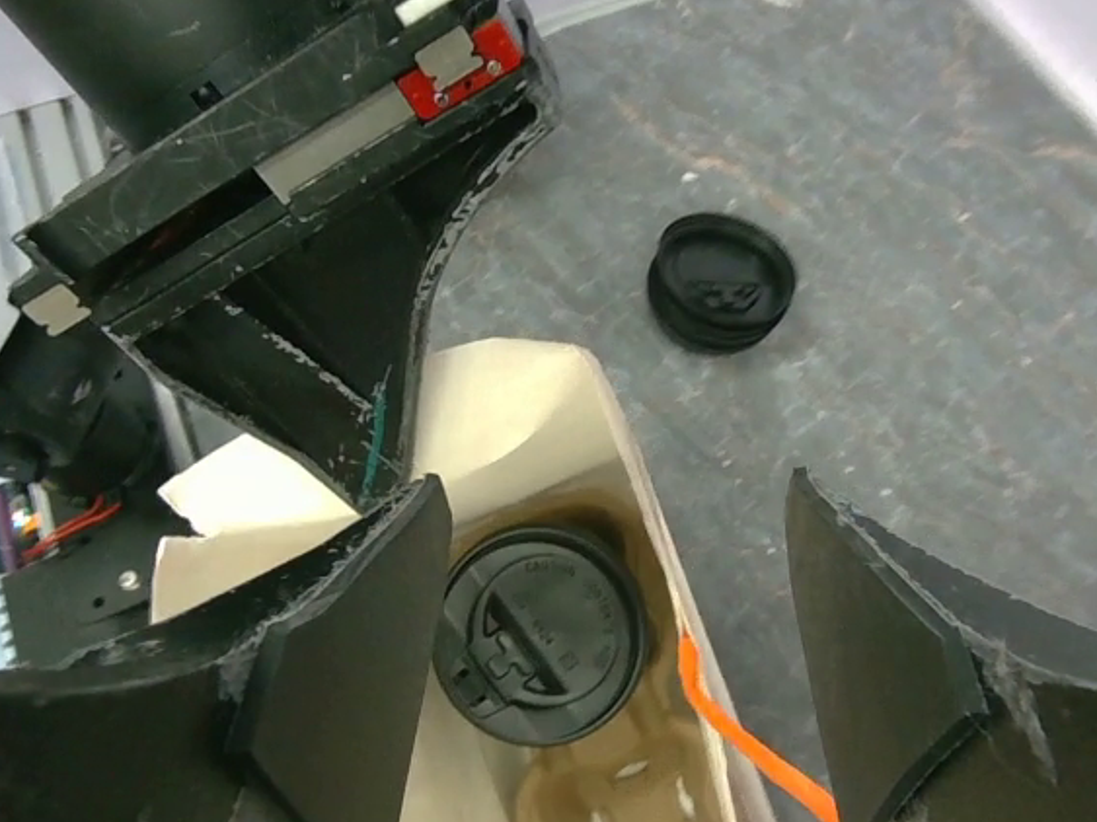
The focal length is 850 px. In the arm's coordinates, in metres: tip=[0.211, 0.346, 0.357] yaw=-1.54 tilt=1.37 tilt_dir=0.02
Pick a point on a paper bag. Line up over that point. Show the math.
Paper bag: at (511, 402)
Going straight down, the gripper lands at: (597, 726)
Offset right in the image: about -0.025 m
Offset up in the image: about 0.041 m
Image right, in the arm's axes = (cos(yaw), sin(yaw)) = (cos(-1.54), sin(-1.54)) = (0.031, -1.000)
Image up, in the arm's axes = (-sin(yaw), cos(yaw)) = (1.000, 0.031)
Move = offset right * image right + offset up * image up = -0.025 * (0.031, -1.000) + 0.041 * (1.000, 0.031) = (0.040, 0.026) m
New position = tip + move = (0.211, 0.346) + (0.040, 0.026) = (0.251, 0.372) m
Length of the move = sqrt(0.040^2 + 0.026^2) = 0.048 m
Lined up already (within 0.02 m)? 0.048 >= 0.02, so no
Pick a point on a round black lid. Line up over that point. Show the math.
Round black lid: at (723, 269)
Going straight down, the gripper lands at: (597, 726)
Offset right in the image: about 0.079 m
Offset up in the image: about 0.276 m
Image right, in the arm's axes = (cos(yaw), sin(yaw)) = (cos(-1.54), sin(-1.54)) = (0.031, -1.000)
Image up, in the arm's axes = (-sin(yaw), cos(yaw)) = (1.000, 0.031)
Move = offset right * image right + offset up * image up = 0.079 * (0.031, -1.000) + 0.276 * (1.000, 0.031) = (0.278, -0.070) m
New position = tip + move = (0.211, 0.346) + (0.278, -0.070) = (0.489, 0.276) m
Length of the move = sqrt(0.278^2 + (-0.070)^2) = 0.287 m
Lined up already (within 0.02 m)? 0.287 >= 0.02, so no
